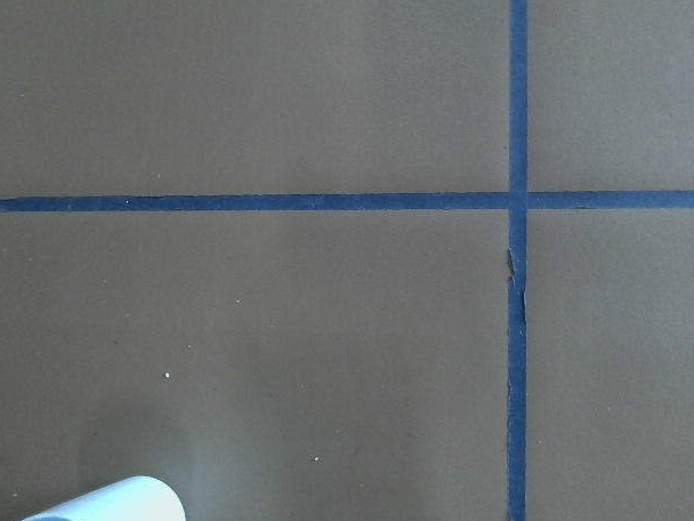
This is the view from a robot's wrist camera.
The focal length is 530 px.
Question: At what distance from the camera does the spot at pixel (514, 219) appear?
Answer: I'd estimate 307 mm.

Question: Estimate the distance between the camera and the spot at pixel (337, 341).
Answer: The spot at pixel (337, 341) sits about 320 mm away.

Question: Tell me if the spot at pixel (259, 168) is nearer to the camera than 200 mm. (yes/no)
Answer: no

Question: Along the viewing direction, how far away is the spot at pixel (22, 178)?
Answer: That's 357 mm.

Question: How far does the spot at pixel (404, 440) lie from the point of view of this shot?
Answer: That's 312 mm.

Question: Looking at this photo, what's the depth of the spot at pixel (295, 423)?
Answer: It's roughly 323 mm from the lens.

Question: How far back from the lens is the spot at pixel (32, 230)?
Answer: It's about 355 mm away.

